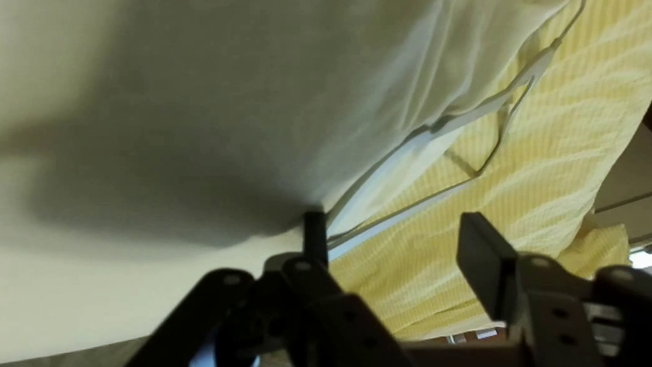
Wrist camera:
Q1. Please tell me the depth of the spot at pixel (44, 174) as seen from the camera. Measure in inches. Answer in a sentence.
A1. In this image, the depth of the spot at pixel (44, 174) is roughly 4.5 in.

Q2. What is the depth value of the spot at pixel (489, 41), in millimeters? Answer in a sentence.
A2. The z-distance from the camera to the spot at pixel (489, 41) is 216 mm.

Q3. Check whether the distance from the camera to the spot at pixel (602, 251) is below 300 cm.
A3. Yep.

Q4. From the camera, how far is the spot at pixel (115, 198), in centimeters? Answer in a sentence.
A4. The distance from the camera to the spot at pixel (115, 198) is 13.0 cm.

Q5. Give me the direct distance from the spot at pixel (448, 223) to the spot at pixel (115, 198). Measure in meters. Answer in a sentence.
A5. The segment joining the spot at pixel (448, 223) and the spot at pixel (115, 198) has a length of 0.608 m.

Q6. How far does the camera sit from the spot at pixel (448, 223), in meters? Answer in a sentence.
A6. The spot at pixel (448, 223) appears at a camera distance of 0.686 m.

